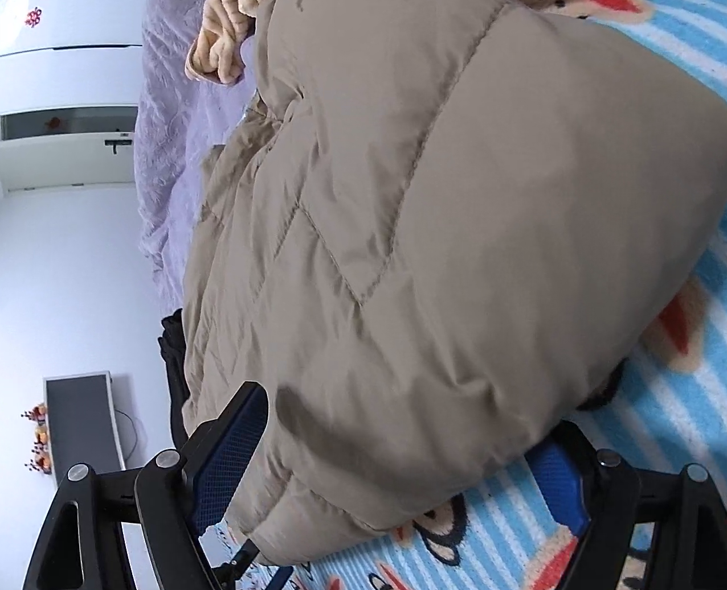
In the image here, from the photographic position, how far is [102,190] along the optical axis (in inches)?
84.84

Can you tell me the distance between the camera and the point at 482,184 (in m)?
0.065

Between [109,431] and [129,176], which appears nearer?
[109,431]

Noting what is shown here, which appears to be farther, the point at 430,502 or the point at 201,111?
the point at 201,111

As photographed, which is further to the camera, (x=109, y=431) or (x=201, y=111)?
(x=109, y=431)

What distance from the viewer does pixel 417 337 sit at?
84 millimetres

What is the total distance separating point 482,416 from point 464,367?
14 millimetres

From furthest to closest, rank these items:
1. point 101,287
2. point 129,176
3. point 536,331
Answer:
point 129,176, point 101,287, point 536,331

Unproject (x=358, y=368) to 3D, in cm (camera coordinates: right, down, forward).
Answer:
(-0.2, 2.1, 9.9)

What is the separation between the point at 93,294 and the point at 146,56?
1.775m

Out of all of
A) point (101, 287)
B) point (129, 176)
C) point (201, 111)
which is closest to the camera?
point (201, 111)

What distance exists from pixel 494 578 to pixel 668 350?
0.440 ft

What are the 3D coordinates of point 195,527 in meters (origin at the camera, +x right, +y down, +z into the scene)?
(-0.039, 0.051, 0.058)

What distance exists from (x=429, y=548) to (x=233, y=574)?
235mm

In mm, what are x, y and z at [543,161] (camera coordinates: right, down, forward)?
(32, -24, 53)

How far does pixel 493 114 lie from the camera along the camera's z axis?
0.195 feet

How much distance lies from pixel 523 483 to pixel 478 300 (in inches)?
3.80

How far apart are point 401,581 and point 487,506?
4.48 inches

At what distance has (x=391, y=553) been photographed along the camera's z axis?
0.184 m

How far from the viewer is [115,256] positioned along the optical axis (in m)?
1.937

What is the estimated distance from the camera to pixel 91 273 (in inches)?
69.94

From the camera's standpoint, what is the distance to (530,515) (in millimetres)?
110

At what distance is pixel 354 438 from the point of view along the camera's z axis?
0.106m
